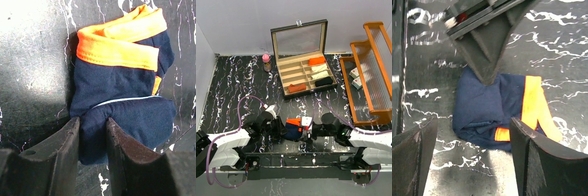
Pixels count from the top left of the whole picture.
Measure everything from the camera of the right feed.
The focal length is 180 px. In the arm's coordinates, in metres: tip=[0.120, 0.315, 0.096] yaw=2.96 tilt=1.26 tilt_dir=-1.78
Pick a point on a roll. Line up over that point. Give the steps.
Roll: pixel (488, 106)
Spot straight below the gripper: (470, 136)
Offset right in the image ~ 0.020 m
Offset up in the image ~ 0.030 m
Image right, in the arm's axes = (cos(yaw), sin(yaw)) = (cos(2.96), sin(2.96)) = (-0.984, 0.181)
Image up, in the arm's axes = (-sin(yaw), cos(yaw)) = (-0.181, -0.984)
Move = offset right * image right + offset up * image up = 0.020 * (-0.984, 0.181) + 0.030 * (-0.181, -0.984) = (-0.025, -0.026) m
New position = tip + move = (0.120, 0.315) + (-0.025, -0.026) = (0.095, 0.289) m
Distance to move = sqrt((-0.025)**2 + (-0.026)**2) = 0.036 m
Already lined up (within 0.02 m)? 0.036 >= 0.02, so no
